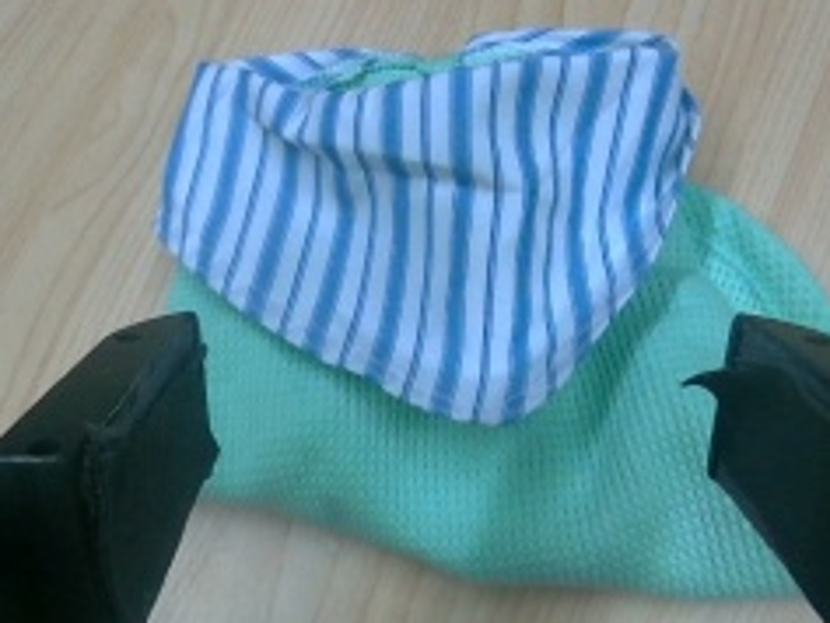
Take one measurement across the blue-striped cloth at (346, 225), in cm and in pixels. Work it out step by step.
Real span ≈ 12.5 cm
Edges: (159, 225), (670, 225)
Apparent span = 670 − 159 = 511 px
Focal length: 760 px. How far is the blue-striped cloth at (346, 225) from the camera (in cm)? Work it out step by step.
Distance from the camera = focal length × real span / apparent span = 760 × 12.5 / 511 = 18.6 cm
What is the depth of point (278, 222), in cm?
18.8
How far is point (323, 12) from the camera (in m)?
0.24
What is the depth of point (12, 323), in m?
0.22
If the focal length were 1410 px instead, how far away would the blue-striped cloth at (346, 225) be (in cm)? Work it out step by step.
Distance from the camera = focal length × real span / apparent span = 1410 × 12.5 / 511 = 34.5 cm
